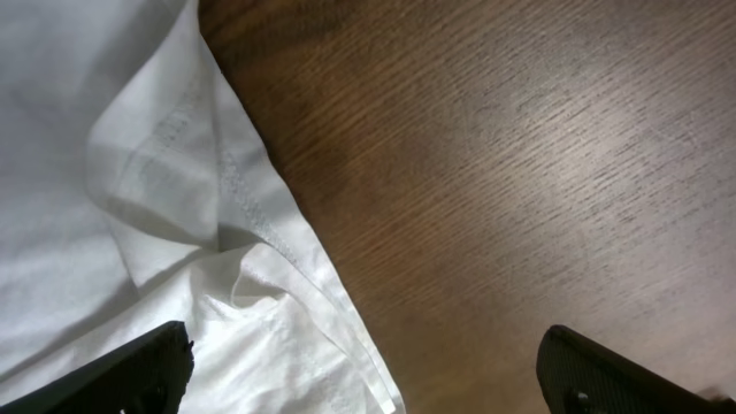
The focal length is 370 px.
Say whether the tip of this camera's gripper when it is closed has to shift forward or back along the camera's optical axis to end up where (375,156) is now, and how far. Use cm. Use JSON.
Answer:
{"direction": "forward", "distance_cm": 4.4}

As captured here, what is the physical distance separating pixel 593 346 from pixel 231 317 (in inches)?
5.19

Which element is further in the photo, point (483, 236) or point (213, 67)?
point (483, 236)

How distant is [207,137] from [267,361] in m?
0.109

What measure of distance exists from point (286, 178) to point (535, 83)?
9.6 cm

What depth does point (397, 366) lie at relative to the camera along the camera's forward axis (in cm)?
19.1

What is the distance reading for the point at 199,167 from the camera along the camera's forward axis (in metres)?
0.134

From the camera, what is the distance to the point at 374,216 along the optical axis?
0.494 ft

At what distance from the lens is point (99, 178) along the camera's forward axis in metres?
0.133

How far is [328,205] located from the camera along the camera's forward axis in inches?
5.76

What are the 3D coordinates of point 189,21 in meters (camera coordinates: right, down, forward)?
(-0.054, -0.057, 0.114)

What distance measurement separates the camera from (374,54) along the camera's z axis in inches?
4.85

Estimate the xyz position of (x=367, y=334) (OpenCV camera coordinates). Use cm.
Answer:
(0.1, 6.2, 17.9)

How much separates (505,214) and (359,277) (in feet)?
0.222

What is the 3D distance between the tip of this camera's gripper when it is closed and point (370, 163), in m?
0.068

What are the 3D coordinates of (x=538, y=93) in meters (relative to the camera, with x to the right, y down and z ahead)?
(0.063, -0.041, 0.134)

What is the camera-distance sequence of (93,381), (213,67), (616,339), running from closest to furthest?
(93,381) → (213,67) → (616,339)

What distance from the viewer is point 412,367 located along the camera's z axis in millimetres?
192

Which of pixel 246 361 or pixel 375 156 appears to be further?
pixel 246 361

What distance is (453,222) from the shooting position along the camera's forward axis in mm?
155

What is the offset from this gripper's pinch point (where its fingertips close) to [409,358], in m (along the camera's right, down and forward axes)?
(0.023, 0.043, 0.094)

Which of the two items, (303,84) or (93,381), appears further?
(303,84)

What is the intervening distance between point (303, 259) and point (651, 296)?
175 mm

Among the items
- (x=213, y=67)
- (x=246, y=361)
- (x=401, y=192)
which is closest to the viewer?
(x=213, y=67)

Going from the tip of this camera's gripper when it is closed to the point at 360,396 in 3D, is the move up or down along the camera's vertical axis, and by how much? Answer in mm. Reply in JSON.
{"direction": "down", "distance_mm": 65}

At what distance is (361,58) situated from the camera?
12.3 cm

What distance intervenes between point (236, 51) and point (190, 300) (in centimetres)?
10.1
